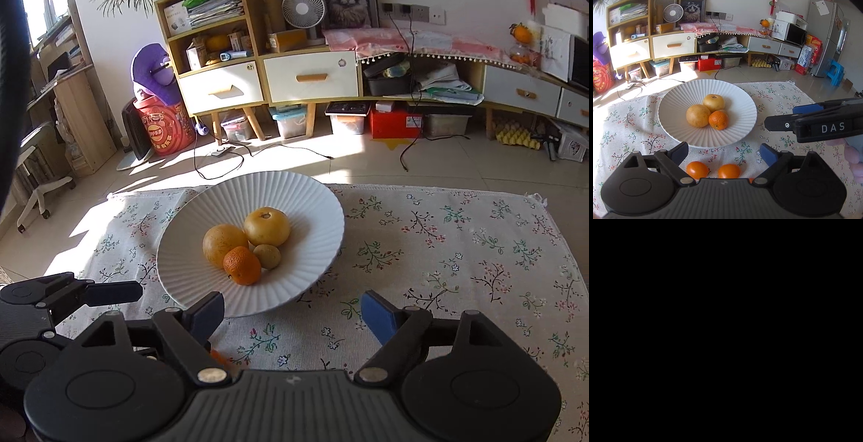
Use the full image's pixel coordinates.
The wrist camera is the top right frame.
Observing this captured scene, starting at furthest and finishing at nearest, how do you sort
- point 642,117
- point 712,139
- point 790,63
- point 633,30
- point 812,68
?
point 812,68 → point 790,63 → point 633,30 → point 642,117 → point 712,139

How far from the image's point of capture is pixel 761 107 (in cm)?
34.1

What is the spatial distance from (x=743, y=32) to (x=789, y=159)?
4.134 feet

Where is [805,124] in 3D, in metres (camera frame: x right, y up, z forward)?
(0.061, -0.007, 0.080)

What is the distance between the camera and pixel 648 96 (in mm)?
294

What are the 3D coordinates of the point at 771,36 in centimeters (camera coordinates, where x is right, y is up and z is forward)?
(61.8, 102.7, 131.1)

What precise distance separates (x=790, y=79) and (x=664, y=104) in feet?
4.840

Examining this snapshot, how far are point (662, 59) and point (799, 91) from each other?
111.0cm

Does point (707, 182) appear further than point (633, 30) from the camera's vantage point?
No

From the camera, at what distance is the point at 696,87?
320mm

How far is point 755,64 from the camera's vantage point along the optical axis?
137.8 centimetres

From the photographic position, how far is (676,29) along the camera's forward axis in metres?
0.843

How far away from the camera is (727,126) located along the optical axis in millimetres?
255

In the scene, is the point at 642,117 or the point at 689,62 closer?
the point at 642,117

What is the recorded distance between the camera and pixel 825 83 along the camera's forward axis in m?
1.646

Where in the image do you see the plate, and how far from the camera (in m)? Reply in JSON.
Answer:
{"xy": [673, 121], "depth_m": 0.235}

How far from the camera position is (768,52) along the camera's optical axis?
1.265 meters

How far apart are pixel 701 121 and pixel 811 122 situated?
19.3 centimetres
